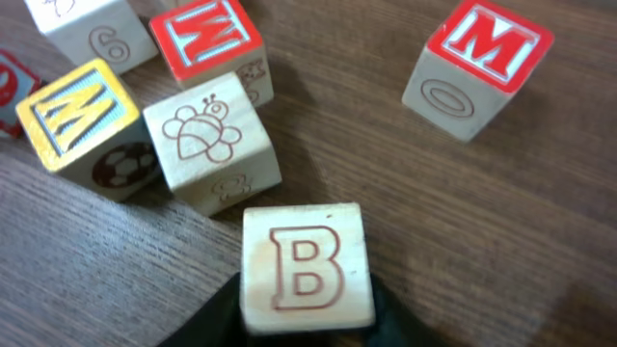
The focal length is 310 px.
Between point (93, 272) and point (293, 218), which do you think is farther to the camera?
point (93, 272)

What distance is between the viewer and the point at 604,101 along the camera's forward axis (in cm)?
12.2

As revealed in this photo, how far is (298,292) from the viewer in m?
0.075

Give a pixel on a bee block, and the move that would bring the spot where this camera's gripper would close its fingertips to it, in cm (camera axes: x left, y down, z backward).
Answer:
[213, 140], offset (2.6, -4.4, 0.7)

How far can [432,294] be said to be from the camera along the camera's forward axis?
9.9cm

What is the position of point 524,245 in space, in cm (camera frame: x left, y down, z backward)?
(-7.3, 2.4, -10.3)

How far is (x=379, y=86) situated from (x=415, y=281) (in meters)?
0.076

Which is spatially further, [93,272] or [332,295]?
[93,272]

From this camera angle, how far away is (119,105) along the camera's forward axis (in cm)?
9.2

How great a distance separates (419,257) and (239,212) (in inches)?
2.47

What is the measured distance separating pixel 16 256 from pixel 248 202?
3.20 inches

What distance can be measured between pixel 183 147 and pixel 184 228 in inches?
1.38

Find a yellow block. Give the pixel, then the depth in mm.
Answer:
(83, 121), 90 mm

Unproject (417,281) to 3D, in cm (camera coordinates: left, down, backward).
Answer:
(-3.6, 3.5, -10.0)

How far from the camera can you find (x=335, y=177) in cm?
11.4

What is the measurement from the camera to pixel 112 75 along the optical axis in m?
0.096

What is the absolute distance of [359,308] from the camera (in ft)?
0.239

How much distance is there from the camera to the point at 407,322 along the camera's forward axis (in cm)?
6.4
